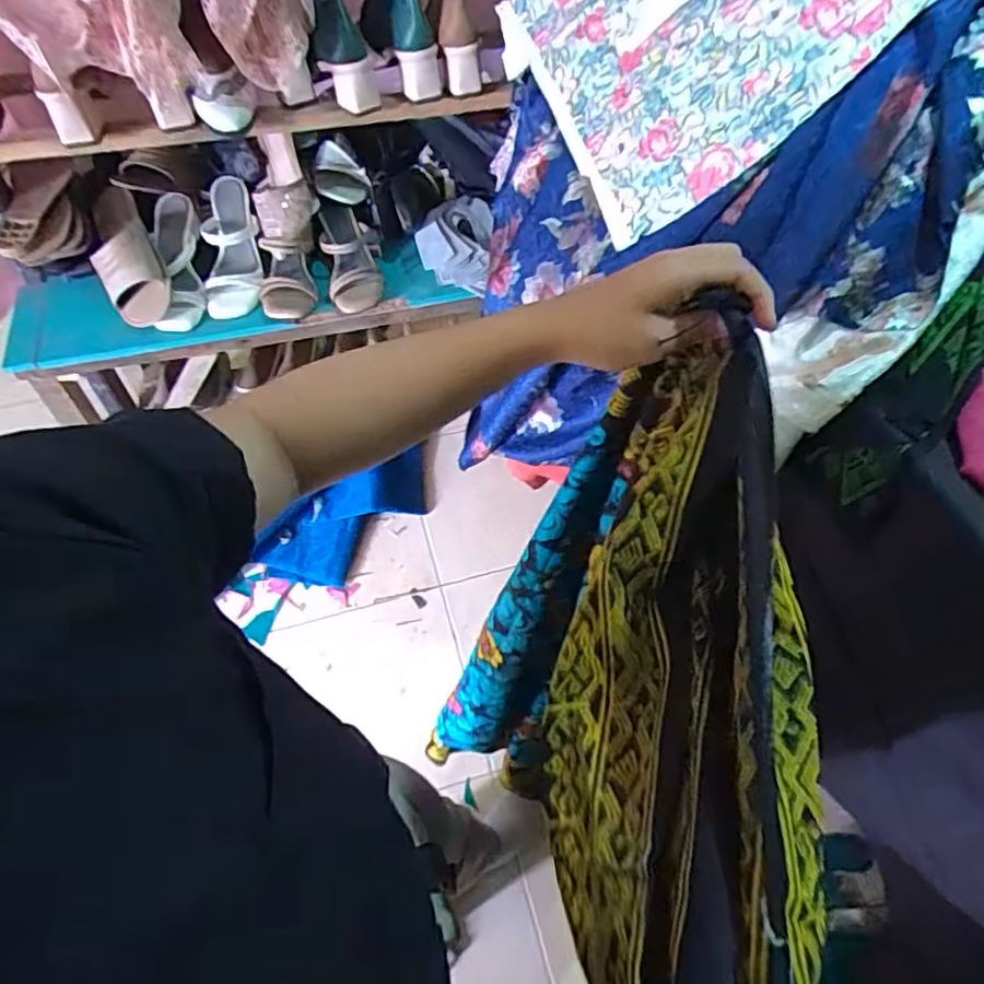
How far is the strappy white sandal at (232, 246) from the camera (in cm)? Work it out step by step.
Endpoints: (226, 176), (237, 319)
True span ≈ 22.7 cm
Apparent span = √((237 - 226)² + (319 - 176)²) = 143 px
Focal length ≈ 660 px
Depth = focal length × true span / apparent span = 660 × 22.7 / 143 = 104.8 cm
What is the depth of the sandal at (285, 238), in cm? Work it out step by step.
Endpoints: (285, 131), (285, 321)
True span ≈ 29.8 cm
Apparent span = 321 - 131 = 190 px
Depth = focal length × true span / apparent span = 660 × 29.8 / 190 = 103.5 cm
